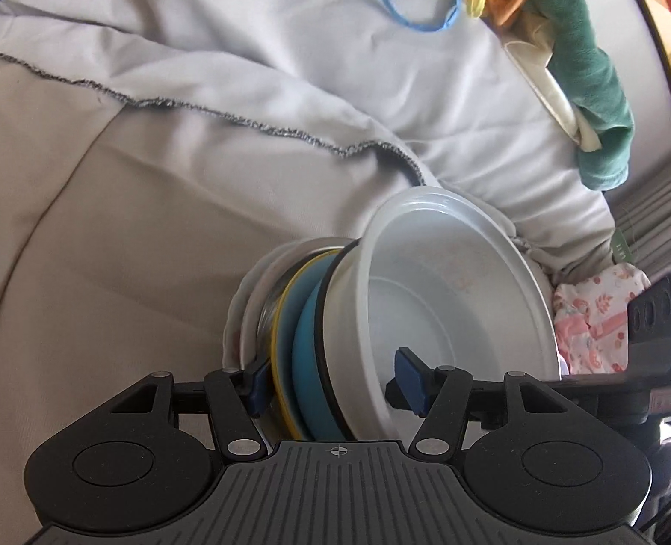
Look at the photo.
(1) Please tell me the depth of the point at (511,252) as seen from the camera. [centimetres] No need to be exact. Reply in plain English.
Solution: 15 cm, roughly.
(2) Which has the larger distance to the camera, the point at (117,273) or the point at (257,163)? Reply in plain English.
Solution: The point at (257,163) is deeper.
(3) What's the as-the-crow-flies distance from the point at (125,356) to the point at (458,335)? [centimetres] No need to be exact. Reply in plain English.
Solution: roughly 20 cm
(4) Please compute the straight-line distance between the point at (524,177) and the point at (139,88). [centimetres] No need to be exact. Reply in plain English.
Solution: Roughly 65 cm in a straight line.
